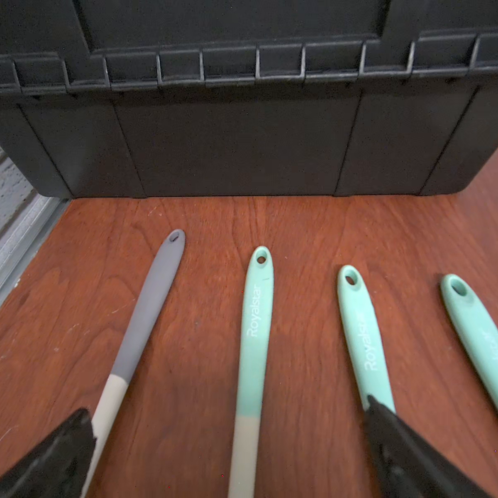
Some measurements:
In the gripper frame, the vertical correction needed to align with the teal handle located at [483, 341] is 23 mm down.
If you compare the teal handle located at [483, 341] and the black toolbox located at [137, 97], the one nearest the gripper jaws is the teal handle.
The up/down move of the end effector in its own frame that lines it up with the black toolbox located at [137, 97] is 93 mm up.
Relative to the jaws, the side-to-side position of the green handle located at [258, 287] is 17 mm to the right.
